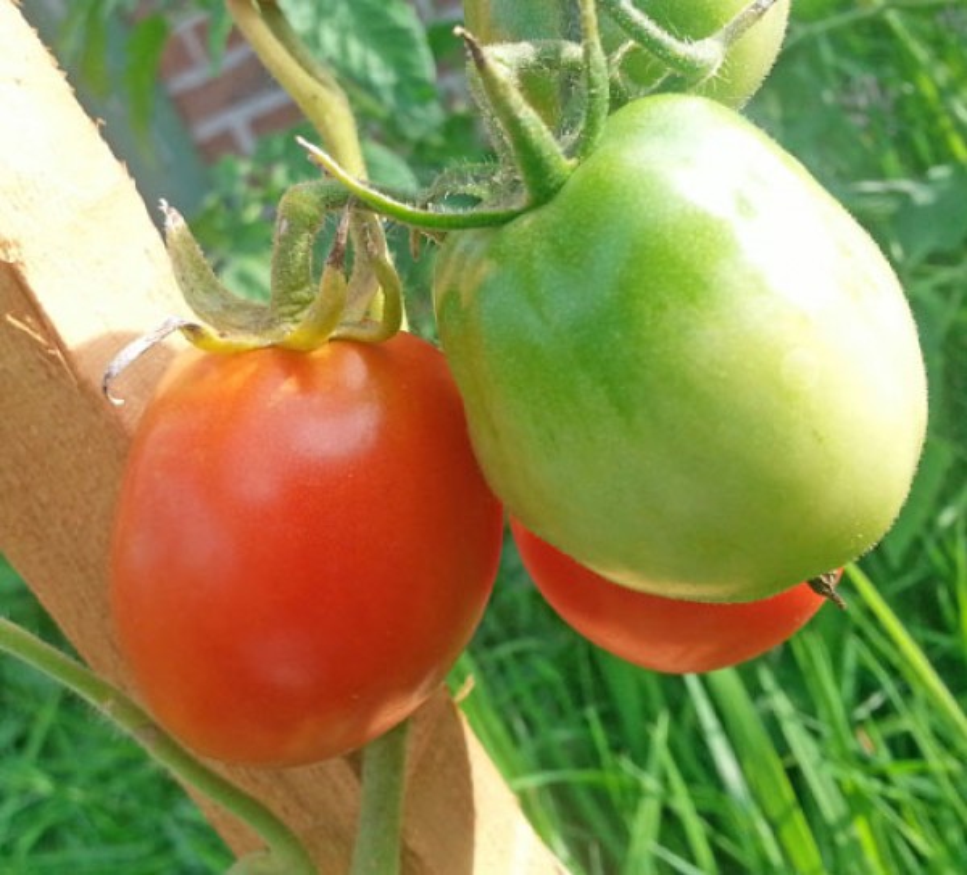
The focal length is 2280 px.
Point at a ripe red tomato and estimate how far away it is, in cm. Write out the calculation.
Location: (298, 547)
Edge pixels: (221, 756), (379, 344)
Apparent size = sqrt((379 - 221)^2 + (756 - 344)^2) = 441 px
Physical size: about 6.2 cm
Depth = focal length * physical size / apparent size = 2280 * 6.2 / 441 = 32.1 cm
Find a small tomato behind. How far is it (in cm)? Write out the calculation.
Location: (663, 617)
Edge pixels: (524, 566), (788, 637)
Apparent size = sqrt((788 - 524)^2 + (637 - 566)^2) = 273 px
Physical size: about 4.2 cm
Depth = focal length * physical size / apparent size = 2280 * 4.2 / 273 = 35.1 cm
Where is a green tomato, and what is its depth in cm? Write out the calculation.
Location: (687, 361)
Edge pixels: (556, 197), (851, 559)
Apparent size = sqrt((851 - 556)^2 + (559 - 197)^2) = 467 px
Physical size: about 5.8 cm
Depth = focal length * physical size / apparent size = 2280 * 5.8 / 467 = 28.3 cm
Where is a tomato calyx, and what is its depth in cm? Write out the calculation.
Location: (289, 289)
Edge pixels: (105, 369), (389, 260)
Apparent size = sqrt((389 - 105)^2 + (369 - 260)^2) = 304 px
Physical size: about 4.3 cm
Depth = focal length * physical size / apparent size = 2280 * 4.3 / 304 = 32.2 cm
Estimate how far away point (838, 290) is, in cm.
27.9
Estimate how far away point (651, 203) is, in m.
0.281
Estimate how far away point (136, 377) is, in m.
0.355
